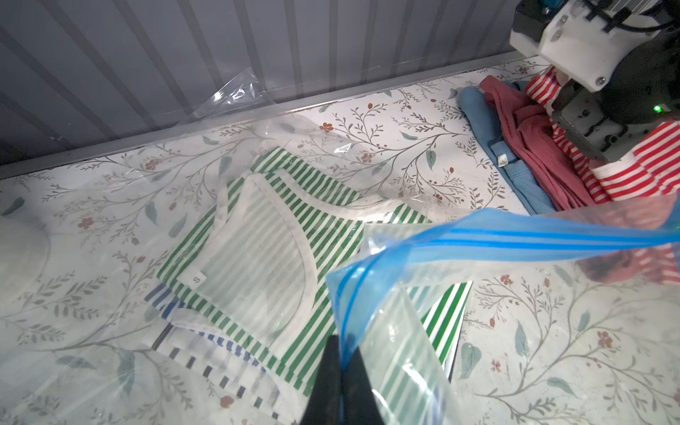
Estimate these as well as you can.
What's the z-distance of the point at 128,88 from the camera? 30.2 centimeters
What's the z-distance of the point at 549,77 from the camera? 30.4 centimeters
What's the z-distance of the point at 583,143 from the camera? 21.1 centimeters
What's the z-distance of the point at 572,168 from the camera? 29.3 centimeters
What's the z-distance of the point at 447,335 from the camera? 22.0 centimeters
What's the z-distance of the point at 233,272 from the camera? 24.6 centimeters
